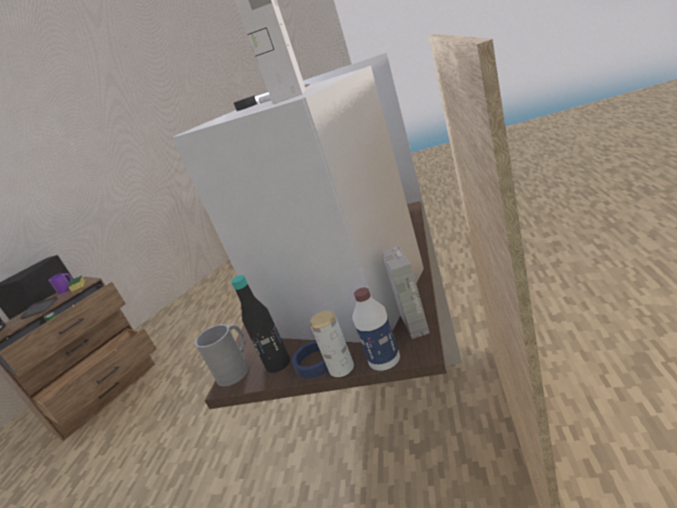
**Question:** Measure the straight-line distance from point (388, 146) to the bottle seen at (374, 331). (Unit: centimeters)
**Answer:** 43.7cm

**Question:** Measure the straight-line distance from the mug seen at (223, 353) to the box seen at (270, 43). (Unit: centimeters)
**Answer:** 62.7cm

**Question:** Measure the straight-line distance from point (344, 327) to point (490, 63). (Unit: centimeters)
**Answer:** 59.4cm

**Question:** Measure the straight-line distance from point (578, 293) to point (517, 289). (Unit: centimeters)
**Answer:** 162.8cm

**Question:** Measure the straight-line distance from point (371, 101) to point (329, 240). (Unit: centimeters)
**Answer:** 32.8cm

**Question:** how far away is the box seen at (270, 43) from the camera in this shot
(Unit: centimeters)
**Answer:** 75.8cm

**Question:** Quick one: depth of the bottle seen at (374, 331)? (Unit: centimeters)
**Answer:** 80.9cm

